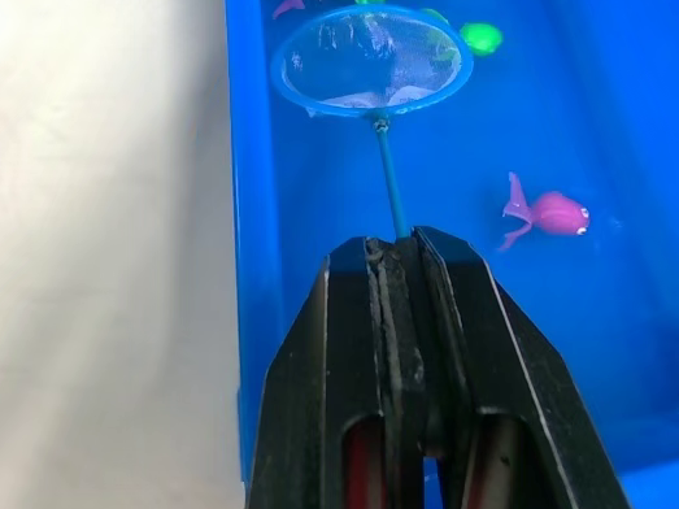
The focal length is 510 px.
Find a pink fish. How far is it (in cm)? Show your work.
Position in the image: (556, 213)
Endpoints: (504, 211), (589, 219)
Size in pixels = sqrt((589 - 504)^2 + (219 - 211)^2) = 85 px
True size ≈ 3.6 cm
Distance from the camera = focal length * true size / size in pixels = 510 * 3.6 / 85 = 21.6 cm
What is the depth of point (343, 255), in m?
0.076
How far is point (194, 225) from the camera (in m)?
0.212
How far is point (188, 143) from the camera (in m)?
0.225
